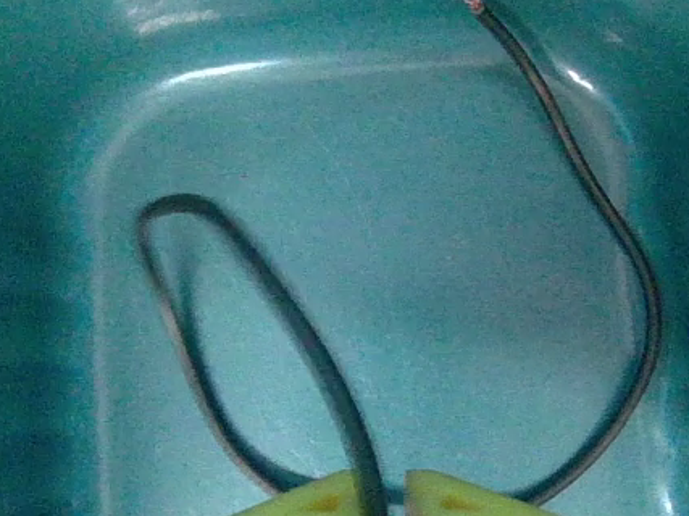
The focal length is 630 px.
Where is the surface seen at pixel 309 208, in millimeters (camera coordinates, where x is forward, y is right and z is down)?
(152, -8, -12)

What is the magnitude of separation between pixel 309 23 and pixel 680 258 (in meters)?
0.097

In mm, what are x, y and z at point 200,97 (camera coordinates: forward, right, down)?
(152, -34, -38)

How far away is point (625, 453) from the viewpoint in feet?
0.457

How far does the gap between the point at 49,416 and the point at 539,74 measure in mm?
134

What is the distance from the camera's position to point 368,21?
0.142 m

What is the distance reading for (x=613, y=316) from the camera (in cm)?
14.2

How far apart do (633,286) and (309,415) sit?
3.18 inches

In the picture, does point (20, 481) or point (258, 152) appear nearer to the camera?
point (20, 481)

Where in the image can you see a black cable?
(634, 252)

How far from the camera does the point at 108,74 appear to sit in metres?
0.138

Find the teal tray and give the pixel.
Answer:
(7, 197)

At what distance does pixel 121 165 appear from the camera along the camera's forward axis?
15.3 centimetres

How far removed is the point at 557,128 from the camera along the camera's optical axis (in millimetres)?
144

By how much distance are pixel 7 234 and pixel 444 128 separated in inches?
3.86

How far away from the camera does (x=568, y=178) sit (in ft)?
0.478

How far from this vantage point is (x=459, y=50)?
0.147m
